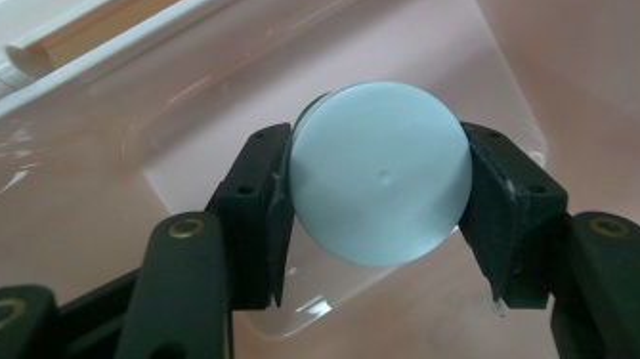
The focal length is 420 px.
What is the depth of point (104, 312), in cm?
6.4
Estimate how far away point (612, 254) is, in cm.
6.1
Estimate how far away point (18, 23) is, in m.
0.106
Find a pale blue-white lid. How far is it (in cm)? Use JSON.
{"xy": [379, 172], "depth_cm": 9.0}
